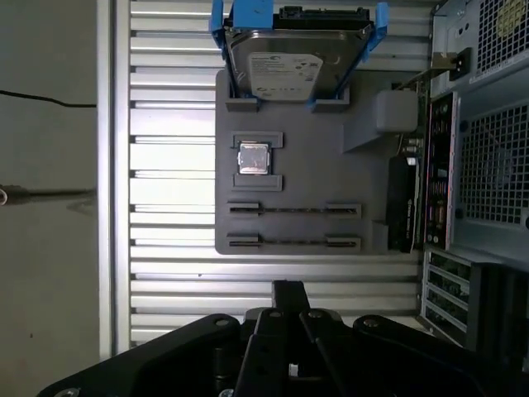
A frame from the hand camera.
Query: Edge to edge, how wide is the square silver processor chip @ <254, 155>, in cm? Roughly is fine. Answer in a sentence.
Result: To fit around the square silver processor chip @ <254, 155>, the fingers should spread 3 centimeters.
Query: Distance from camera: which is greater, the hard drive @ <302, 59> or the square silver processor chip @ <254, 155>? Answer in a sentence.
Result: Of the hard drive @ <302, 59> and the square silver processor chip @ <254, 155>, the camera is farther from the square silver processor chip.
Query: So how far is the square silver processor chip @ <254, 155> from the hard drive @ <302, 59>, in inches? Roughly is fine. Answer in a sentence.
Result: The Euclidean distance from the square silver processor chip @ <254, 155> to the hard drive @ <302, 59> measures 5 inches.
